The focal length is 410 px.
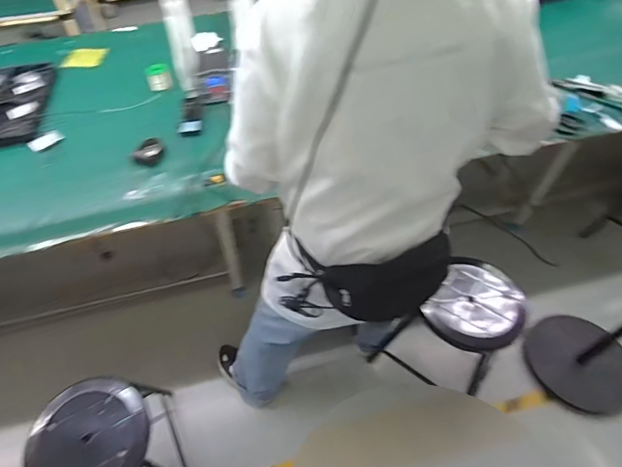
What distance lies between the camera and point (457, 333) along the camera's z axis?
47.69 inches

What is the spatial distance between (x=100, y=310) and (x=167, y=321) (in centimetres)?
39.7

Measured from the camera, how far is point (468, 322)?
4.011 feet

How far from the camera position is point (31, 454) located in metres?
0.950

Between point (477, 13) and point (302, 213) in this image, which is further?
point (302, 213)

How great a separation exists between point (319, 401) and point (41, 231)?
4.237ft

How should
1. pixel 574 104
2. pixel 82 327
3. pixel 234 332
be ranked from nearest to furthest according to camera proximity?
pixel 574 104, pixel 82 327, pixel 234 332

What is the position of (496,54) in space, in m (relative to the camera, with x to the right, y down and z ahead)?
(0.276, -0.271, 0.644)

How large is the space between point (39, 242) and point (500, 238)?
178.0 cm

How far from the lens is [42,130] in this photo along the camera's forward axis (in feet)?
4.117

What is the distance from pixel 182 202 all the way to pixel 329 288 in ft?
1.566

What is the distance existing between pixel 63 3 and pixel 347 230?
2.128 m

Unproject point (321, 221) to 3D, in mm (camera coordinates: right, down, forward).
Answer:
(15, -22, 749)

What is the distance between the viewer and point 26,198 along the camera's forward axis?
1.107 meters

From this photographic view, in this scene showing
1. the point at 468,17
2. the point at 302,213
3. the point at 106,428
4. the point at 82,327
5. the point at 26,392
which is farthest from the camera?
the point at 82,327

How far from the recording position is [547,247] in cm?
184.7

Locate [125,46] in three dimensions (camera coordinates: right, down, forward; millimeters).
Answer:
(-772, -774, 1607)

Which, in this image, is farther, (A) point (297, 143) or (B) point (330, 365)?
(B) point (330, 365)

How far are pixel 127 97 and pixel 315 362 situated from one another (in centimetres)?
127.9

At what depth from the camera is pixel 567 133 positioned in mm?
1367

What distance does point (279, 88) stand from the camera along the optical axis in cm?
60.2

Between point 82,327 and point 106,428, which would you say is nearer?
point 106,428

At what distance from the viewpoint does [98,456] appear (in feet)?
3.120
